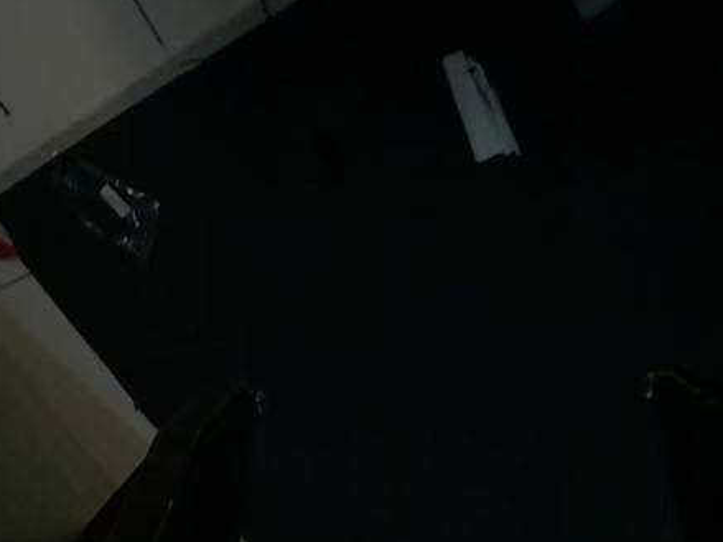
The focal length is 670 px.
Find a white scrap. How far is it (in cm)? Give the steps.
Location: (478, 104)
Edge pixels: (460, 51), (498, 157)
Apparent span = √((498 − 460)² + (157 − 51)²) = 113 px
True span ≈ 9.4 cm
Depth = focal length × true span ÷ apparent span = 670 × 9.4 ÷ 113 = 55.7 cm
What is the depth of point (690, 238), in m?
0.58
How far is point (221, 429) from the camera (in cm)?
8.9
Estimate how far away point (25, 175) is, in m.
0.76
